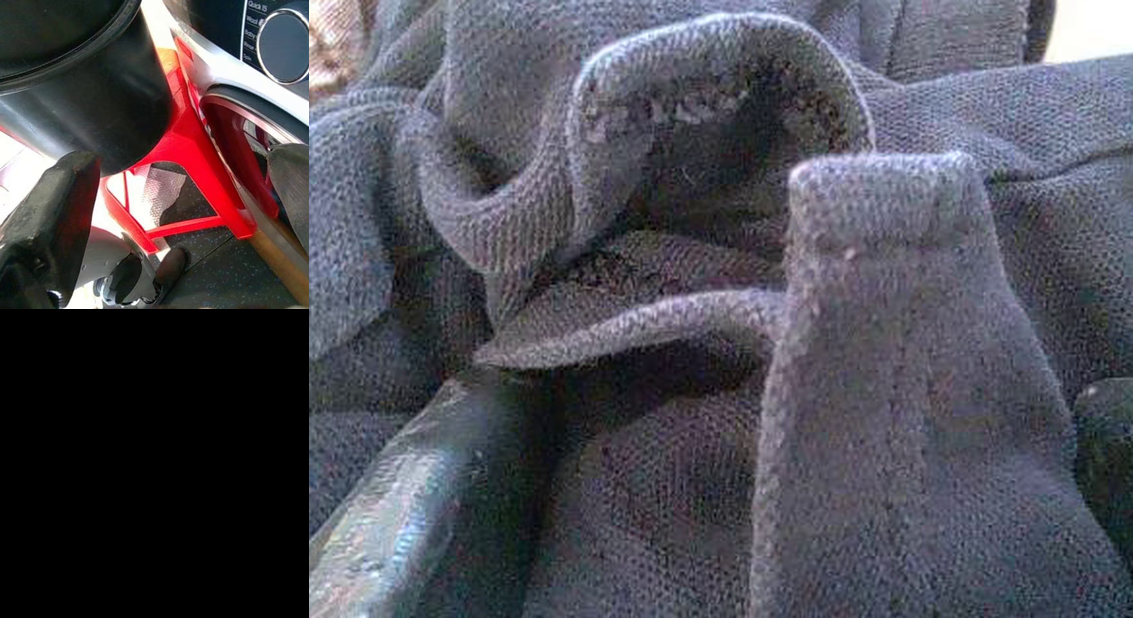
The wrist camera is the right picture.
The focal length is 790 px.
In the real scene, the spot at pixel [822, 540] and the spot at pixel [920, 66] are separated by 10 cm, point to point.
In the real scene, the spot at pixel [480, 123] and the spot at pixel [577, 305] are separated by 2 cm, point to point.
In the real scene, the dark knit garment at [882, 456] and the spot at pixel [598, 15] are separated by 5 cm, point to point.
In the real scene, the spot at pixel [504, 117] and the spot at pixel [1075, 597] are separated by 8 cm, point to point.
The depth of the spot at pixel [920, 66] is 13 cm.
